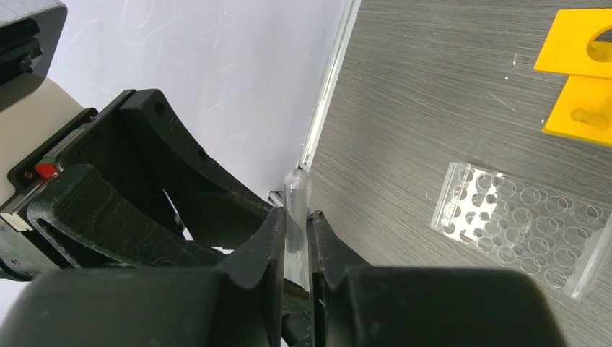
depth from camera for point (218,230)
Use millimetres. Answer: 182 millimetres
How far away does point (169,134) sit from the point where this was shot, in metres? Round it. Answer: 0.15 metres
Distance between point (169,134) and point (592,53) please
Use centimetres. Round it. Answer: 26 centimetres
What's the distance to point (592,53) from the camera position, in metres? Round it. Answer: 0.19 metres
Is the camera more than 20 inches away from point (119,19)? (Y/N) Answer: N
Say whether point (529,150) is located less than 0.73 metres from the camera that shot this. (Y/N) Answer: Y
